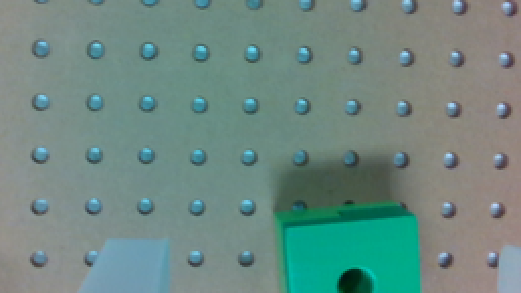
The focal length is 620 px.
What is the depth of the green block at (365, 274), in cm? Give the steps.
True span ≈ 6.2 cm
Edges: (281, 281), (418, 270)
Span in pixels = √((418 − 281)² + (281 − 270)²) = 137 px
Distance = focal length × true span ÷ span in pixels = 620 × 6.2 ÷ 137 = 28.1 cm
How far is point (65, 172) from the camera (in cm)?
30.0
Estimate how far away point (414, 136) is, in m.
0.310
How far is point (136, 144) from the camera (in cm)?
30.1
